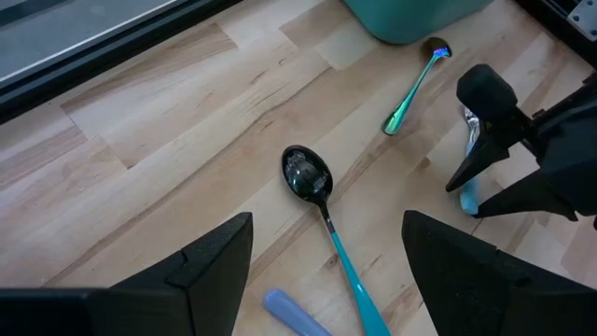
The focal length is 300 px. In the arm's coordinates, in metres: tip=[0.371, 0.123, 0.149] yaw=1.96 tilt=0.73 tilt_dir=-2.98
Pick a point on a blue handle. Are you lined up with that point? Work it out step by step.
Blue handle: pixel (469, 203)
Where the gripper would land if lowered straight down: (277, 259)
Offset right in the image ≈ 0.196 m
Offset up in the image ≈ 0.057 m
Image right, in the arm's axes = (cos(yaw), sin(yaw)) = (cos(1.96), sin(1.96)) = (-0.379, 0.925)
Image up, in the arm's axes = (-sin(yaw), cos(yaw)) = (-0.925, -0.379)
Move = offset right × image right + offset up × image up = 0.196 × (-0.379, 0.925) + 0.057 × (-0.925, -0.379) = (-0.127, 0.160) m
Goal = tip + move = (0.371, 0.123) + (-0.127, 0.160) = (0.244, 0.283) m
Length of the move = √((-0.127)² + 0.160²) = 0.204 m
Lined up (within 0.02 m)? 0.204 ≥ 0.02, so no
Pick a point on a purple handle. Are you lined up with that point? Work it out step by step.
Purple handle: pixel (281, 304)
Where the gripper would land if lowered straight down: (277, 259)
Offset right in the image ≈ 0.004 m
Offset up in the image ≈ -0.035 m
Image right, in the arm's axes = (cos(yaw), sin(yaw)) = (cos(1.96), sin(1.96)) = (-0.379, 0.925)
Image up, in the arm's axes = (-sin(yaw), cos(yaw)) = (-0.925, -0.379)
Move = offset right × image right + offset up × image up = 0.004 × (-0.379, 0.925) + (-0.035) × (-0.925, -0.379) = (0.031, 0.017) m
Goal = tip + move = (0.371, 0.123) + (0.031, 0.017) = (0.402, 0.140) m
Length of the move = √(0.031² + 0.017²) = 0.035 m
Lined up (within 0.02 m)? 0.035 ≥ 0.02, so no
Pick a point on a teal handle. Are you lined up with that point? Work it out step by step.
Teal handle: pixel (393, 122)
Where the gripper would land if lowered straight down: (277, 259)
Offset right in the image ≈ 0.120 m
Offset up in the image ≈ 0.143 m
Image right, in the arm's axes = (cos(yaw), sin(yaw)) = (cos(1.96), sin(1.96)) = (-0.379, 0.925)
Image up, in the arm's axes = (-sin(yaw), cos(yaw)) = (-0.925, -0.379)
Move = offset right × image right + offset up × image up = 0.120 × (-0.379, 0.925) + 0.143 × (-0.925, -0.379) = (-0.178, 0.057) m
Goal = tip + move = (0.371, 0.123) + (-0.178, 0.057) = (0.193, 0.180) m
Length of the move = √((-0.178)² + 0.057²) = 0.187 m
Lined up (within 0.02 m)? 0.187 ≥ 0.02, so no
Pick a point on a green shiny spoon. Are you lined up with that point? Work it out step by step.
Green shiny spoon: pixel (438, 46)
Where the gripper would land if lowered straight down: (277, 259)
Offset right in the image ≈ 0.195 m
Offset up in the image ≈ 0.258 m
Image right, in the arm's axes = (cos(yaw), sin(yaw)) = (cos(1.96), sin(1.96)) = (-0.379, 0.925)
Image up, in the arm's axes = (-sin(yaw), cos(yaw)) = (-0.925, -0.379)
Move = offset right × image right + offset up × image up = 0.195 × (-0.379, 0.925) + 0.258 × (-0.925, -0.379) = (-0.313, 0.083) m
Goal = tip + move = (0.371, 0.123) + (-0.313, 0.083) = (0.058, 0.206) m
Length of the move = √((-0.313)² + 0.083²) = 0.324 m
Lined up (within 0.02 m)? 0.324 ≥ 0.02, so no
